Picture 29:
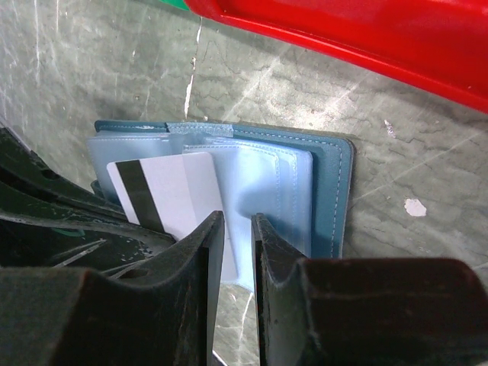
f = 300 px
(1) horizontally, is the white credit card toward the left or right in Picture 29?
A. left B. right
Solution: A
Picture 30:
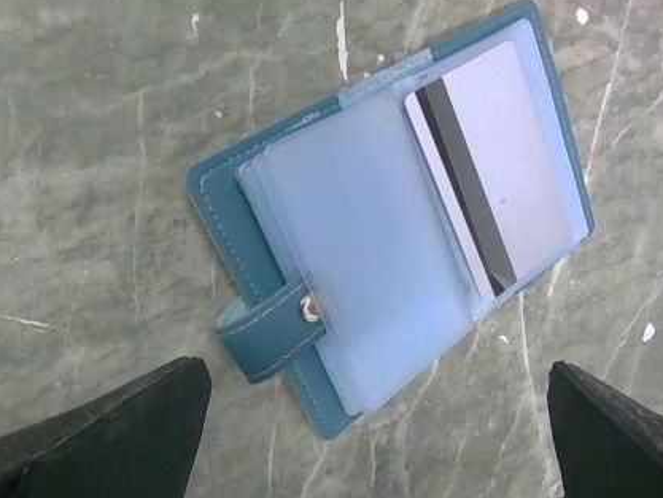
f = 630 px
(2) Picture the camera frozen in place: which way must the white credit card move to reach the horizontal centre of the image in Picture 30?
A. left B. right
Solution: A
